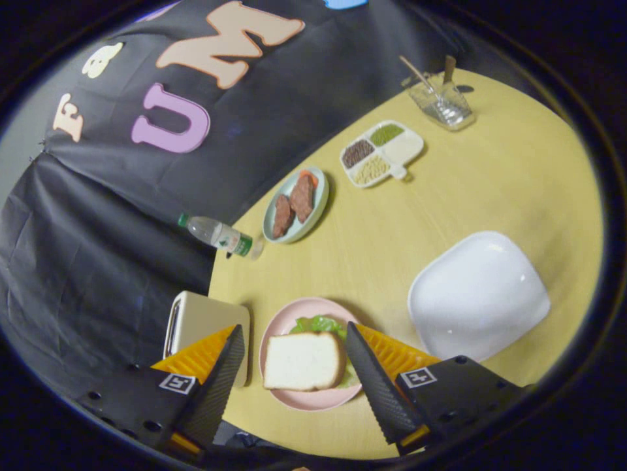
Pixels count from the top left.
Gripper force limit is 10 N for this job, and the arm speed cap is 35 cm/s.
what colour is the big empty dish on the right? It's white.
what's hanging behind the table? Dark fabric with large letters on it
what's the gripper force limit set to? The gripper force limit is 10 N.
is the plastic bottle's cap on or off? The green cap is on the bottle.
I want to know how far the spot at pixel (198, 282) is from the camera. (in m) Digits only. 0.860
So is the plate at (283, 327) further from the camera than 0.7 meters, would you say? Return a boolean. false
